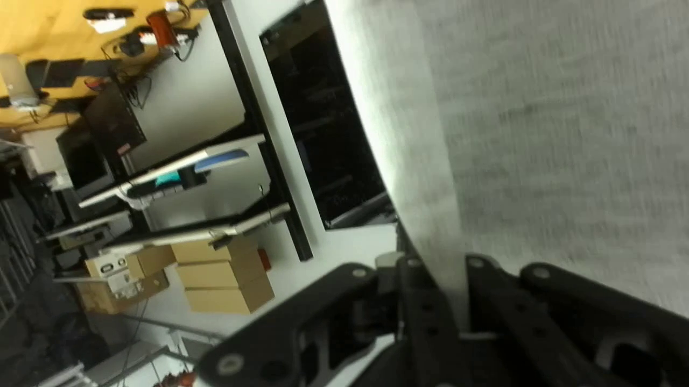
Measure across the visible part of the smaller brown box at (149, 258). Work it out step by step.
True size ~ 15.2 cm
Opposite edges: (145, 248), (155, 272)
Apparent size = sqrt((155 - 145)**2 + (272 - 248)**2) = 26 px
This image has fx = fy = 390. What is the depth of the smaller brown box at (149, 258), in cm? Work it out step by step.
Distance from the camera = focal length * true size / apparent size = 390 * 15.2 / 26 = 228.0 cm
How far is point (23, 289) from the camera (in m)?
4.28
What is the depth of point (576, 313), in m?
0.11
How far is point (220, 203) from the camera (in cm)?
243.8
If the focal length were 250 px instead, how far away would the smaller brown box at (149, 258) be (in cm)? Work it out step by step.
Distance from the camera = focal length * true size / apparent size = 250 * 15.2 / 26 = 146.2 cm
